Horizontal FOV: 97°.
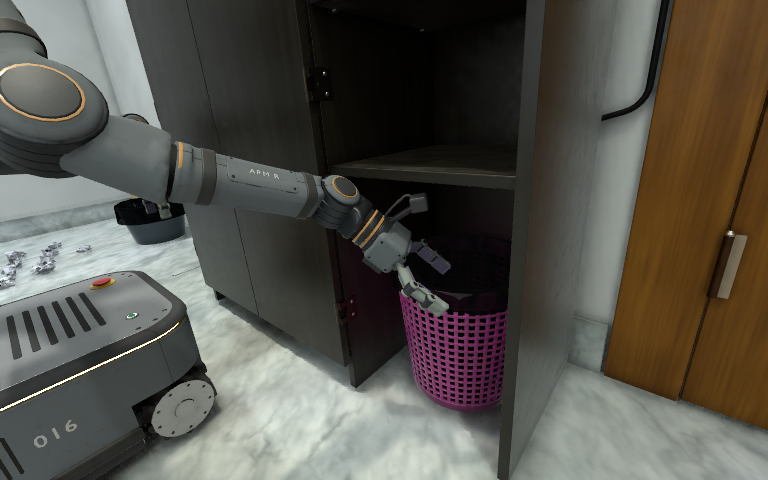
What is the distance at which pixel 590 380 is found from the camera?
73.1 cm

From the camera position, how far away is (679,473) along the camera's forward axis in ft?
1.769

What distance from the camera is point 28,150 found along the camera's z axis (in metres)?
0.304

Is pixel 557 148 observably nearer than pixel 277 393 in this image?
Yes

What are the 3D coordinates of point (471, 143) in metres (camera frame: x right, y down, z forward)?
(0.196, -0.217, 0.762)

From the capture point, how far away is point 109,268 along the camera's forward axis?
155.1 cm

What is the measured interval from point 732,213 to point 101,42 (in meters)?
3.203

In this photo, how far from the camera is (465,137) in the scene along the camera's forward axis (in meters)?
0.767

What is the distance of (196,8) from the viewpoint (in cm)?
67.1

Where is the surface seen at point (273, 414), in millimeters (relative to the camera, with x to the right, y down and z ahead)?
(-230, 363, 706)

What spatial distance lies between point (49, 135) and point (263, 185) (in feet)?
0.635

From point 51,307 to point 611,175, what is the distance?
112.8 cm

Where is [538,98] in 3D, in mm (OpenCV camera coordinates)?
(157, -144, 346)

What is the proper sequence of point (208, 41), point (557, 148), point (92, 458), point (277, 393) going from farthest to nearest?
1. point (277, 393)
2. point (208, 41)
3. point (92, 458)
4. point (557, 148)

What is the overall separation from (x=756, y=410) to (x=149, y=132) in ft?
3.313

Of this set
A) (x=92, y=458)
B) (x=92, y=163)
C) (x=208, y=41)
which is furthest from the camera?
(x=208, y=41)

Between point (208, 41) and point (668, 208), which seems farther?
point (208, 41)

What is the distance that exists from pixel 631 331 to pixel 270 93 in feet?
2.706

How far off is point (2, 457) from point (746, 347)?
3.758 ft

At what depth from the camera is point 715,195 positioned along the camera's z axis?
21.12 inches

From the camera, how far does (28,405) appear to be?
47.8cm

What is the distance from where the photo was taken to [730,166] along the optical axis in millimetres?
516
